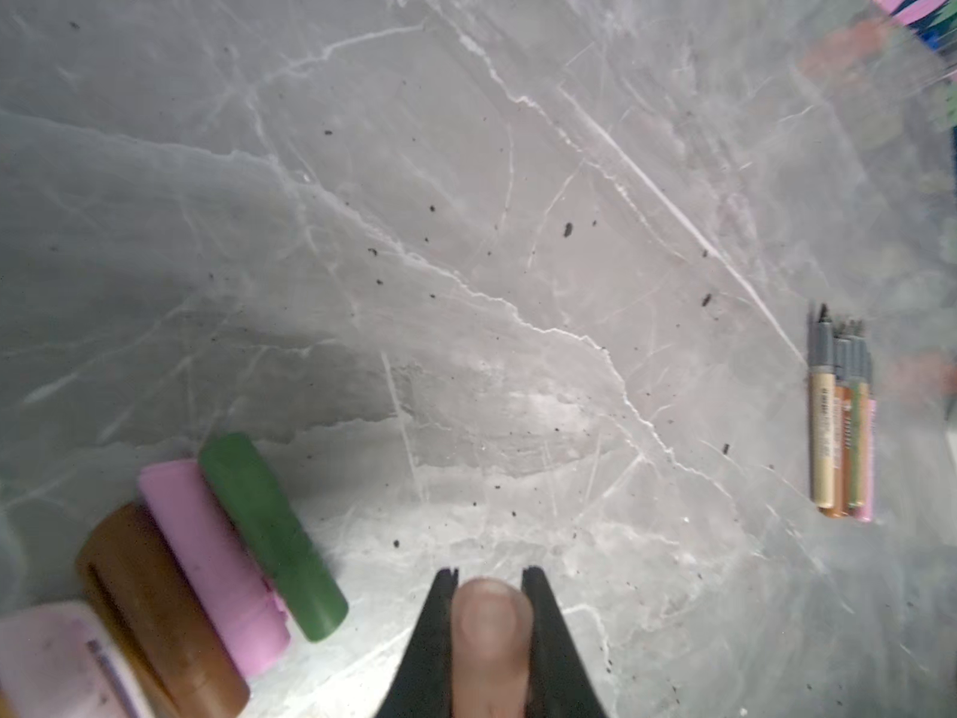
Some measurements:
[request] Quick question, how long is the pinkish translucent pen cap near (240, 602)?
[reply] 0.058m
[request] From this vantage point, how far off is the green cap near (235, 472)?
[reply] 0.104m
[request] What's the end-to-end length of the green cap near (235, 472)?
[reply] 0.059m
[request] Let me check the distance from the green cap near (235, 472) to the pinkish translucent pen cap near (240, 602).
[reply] 0.032m
